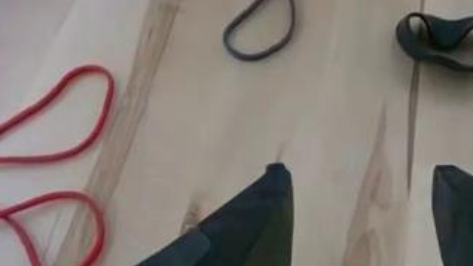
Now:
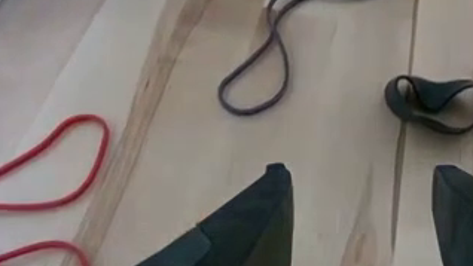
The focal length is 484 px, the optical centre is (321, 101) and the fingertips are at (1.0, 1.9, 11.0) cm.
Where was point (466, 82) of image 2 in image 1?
out of view
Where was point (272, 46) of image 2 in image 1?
out of view
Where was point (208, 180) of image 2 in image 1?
[218, 126]
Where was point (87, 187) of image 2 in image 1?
[95, 138]
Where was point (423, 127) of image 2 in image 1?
[437, 66]
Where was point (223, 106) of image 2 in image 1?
[230, 51]
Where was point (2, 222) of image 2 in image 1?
[12, 174]
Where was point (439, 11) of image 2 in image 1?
out of view
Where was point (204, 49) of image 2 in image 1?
out of view
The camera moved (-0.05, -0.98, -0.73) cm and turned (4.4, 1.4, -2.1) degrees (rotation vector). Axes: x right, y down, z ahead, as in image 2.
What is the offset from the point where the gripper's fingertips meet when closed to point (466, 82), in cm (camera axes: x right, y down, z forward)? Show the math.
Same point in image 1: out of view, so can't triangulate
Depth ~ 23.8 cm
Right of the camera = (x - centre x) * depth / focal length = (466 - 321) * 23.8 / 484 = 7.1 cm
Down from the camera = (y - centre y) * depth / focal length = (82 - 101) * 23.8 / 484 = -0.9 cm
From the fingertips = (right, down, depth) - fingertips = (7.1, -0.9, 23.8) - (1.0, 1.9, 11.0) = (6.1, -2.8, 12.8) cm
Between the fingers? no
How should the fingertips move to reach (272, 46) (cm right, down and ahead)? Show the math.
Same point in image 1: out of view, so can't triangulate
Depth ~ 25.8 cm
Right of the camera = (x - centre x) * depth / focal length = (272 - 321) * 25.8 / 484 = -2.6 cm
Down from the camera = (y - centre y) * depth / focal length = (46 - 101) * 25.8 / 484 = -2.9 cm
From the fingertips = (right, down, depth) - fingertips = (-2.6, -2.9, 25.8) - (1.0, 1.9, 11.0) = (-3.6, -4.8, 14.8) cm
Between the fingers? no
